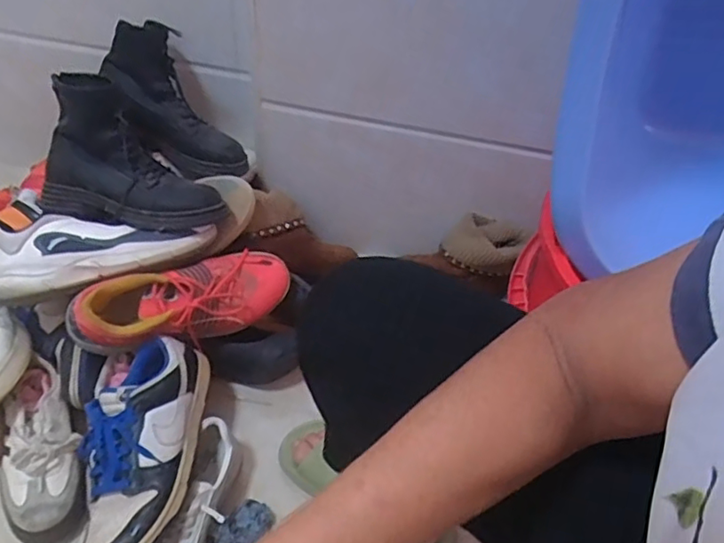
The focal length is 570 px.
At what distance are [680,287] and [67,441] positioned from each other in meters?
0.729

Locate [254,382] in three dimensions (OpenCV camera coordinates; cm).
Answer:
(-16.0, 16.5, 86.1)

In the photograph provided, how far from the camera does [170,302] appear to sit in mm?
742

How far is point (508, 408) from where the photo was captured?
296 millimetres

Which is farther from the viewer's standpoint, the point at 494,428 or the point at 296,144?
the point at 296,144

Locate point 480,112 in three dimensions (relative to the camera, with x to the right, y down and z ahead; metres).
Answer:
(0.176, -0.236, 0.842)

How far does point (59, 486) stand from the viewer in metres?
0.706

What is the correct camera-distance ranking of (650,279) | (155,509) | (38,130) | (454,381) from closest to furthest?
1. (650,279)
2. (454,381)
3. (155,509)
4. (38,130)

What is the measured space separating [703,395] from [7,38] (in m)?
1.110

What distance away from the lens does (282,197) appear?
3.025ft

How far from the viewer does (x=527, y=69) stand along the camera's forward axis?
0.791 m

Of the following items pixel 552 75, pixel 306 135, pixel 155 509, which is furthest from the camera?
pixel 306 135

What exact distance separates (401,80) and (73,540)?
2.422 ft

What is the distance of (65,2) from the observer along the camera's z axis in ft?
2.975

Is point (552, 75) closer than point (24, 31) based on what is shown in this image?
Yes

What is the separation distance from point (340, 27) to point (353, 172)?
247 mm

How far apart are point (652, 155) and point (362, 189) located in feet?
1.508

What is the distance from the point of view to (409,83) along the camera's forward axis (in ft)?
2.721

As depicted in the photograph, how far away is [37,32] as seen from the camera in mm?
944

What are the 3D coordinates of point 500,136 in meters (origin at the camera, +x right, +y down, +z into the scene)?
(0.206, -0.201, 0.843)

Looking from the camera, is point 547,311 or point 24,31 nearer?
point 547,311

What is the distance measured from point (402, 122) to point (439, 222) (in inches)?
10.01

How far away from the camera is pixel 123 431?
65.4 cm
